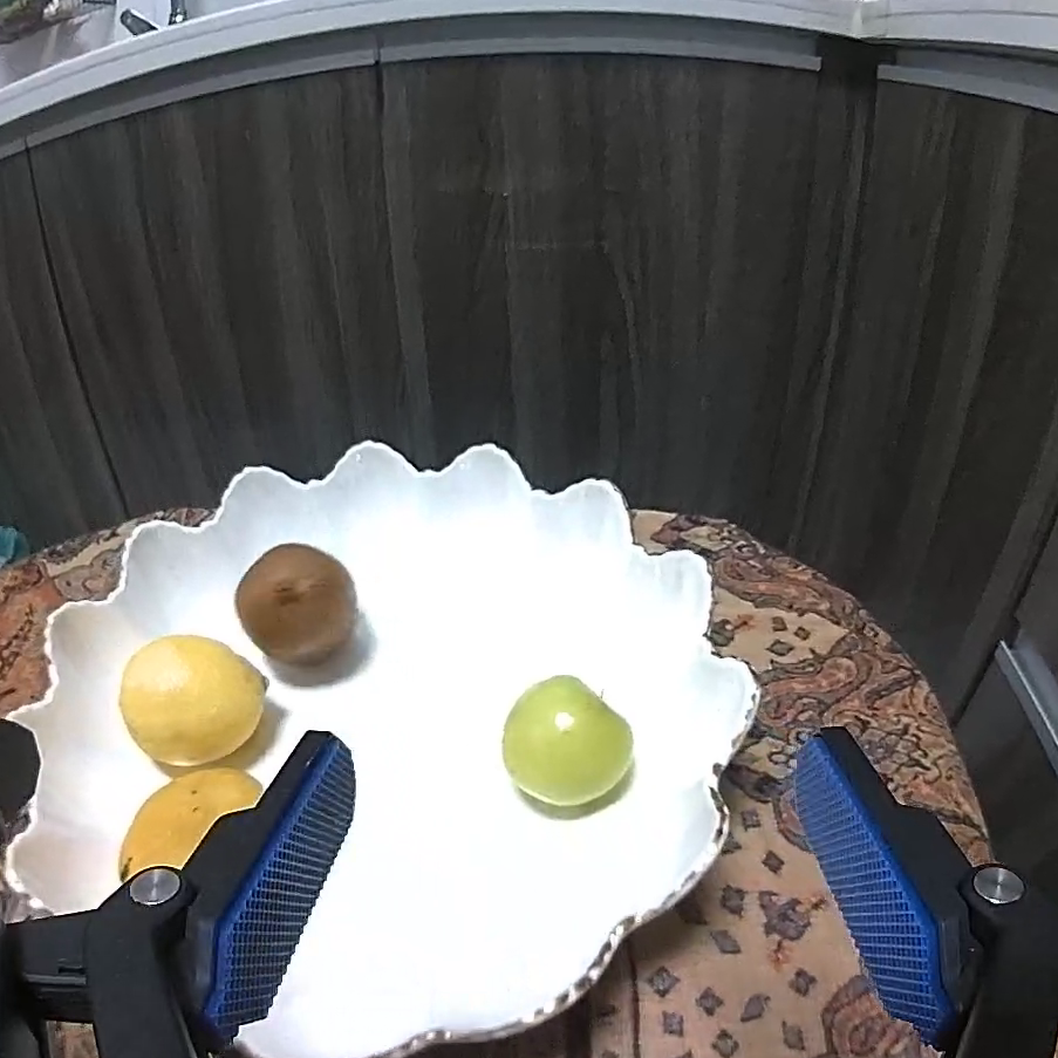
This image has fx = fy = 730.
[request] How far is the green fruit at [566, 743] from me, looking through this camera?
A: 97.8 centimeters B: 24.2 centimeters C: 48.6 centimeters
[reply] B
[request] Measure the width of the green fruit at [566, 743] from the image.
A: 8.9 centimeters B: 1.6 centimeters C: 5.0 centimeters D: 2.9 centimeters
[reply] C
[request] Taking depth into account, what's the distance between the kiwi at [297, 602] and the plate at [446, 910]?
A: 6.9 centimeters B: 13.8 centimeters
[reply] B
